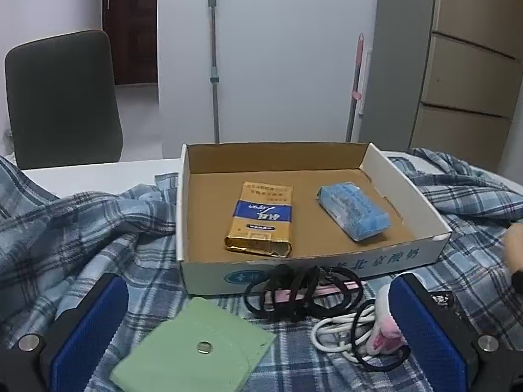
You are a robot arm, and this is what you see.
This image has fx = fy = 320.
If the arm reached for the image centre instead of the blue tissue pack, which way would it be off from the blue tissue pack, right or left?
Options: right | left
left
If someone wrongly assumed the blue tissue pack and the green pouch were equally far from the camera, would they overestimate or underestimate how big the blue tissue pack is compared with the green pouch?
Options: underestimate | overestimate
underestimate
If a reach ended at the green pouch instead of the blue tissue pack, which way must the arm go to fix it, right or left?
Options: right | left
right
If y counts upward from the bottom of the image, does max(y of the blue tissue pack, y of the green pouch) equal the y of the blue tissue pack?
Options: no | yes
yes
